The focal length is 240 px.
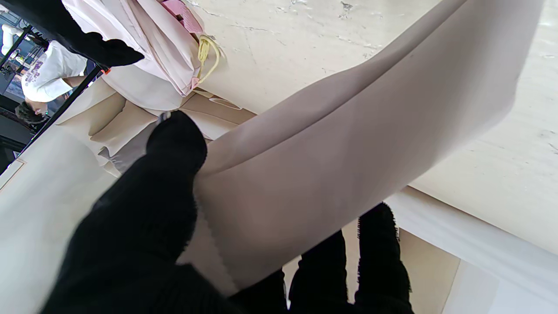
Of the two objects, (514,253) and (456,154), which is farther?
(514,253)

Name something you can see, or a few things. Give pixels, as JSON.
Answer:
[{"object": "pouch", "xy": [348, 143]}]

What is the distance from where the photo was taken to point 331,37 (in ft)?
0.780

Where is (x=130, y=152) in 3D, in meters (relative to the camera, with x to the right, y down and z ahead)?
(-0.415, -0.027, 0.723)

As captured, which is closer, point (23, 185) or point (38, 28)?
point (38, 28)

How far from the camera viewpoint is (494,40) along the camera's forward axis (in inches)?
4.46

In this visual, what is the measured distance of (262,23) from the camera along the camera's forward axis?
0.936 feet

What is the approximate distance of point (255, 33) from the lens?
1.030 feet

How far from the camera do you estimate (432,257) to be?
39.7cm

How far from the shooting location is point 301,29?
0.251 metres

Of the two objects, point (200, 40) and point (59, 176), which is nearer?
point (200, 40)

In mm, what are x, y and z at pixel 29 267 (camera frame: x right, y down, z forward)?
(-600, 266, 587)

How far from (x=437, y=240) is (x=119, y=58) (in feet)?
1.906

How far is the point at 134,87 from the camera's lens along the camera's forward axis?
838 mm

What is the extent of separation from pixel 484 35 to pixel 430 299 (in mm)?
418

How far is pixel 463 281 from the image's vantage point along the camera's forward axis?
373 millimetres

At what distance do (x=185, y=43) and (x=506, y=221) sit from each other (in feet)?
1.888

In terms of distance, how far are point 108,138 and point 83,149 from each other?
0.286ft
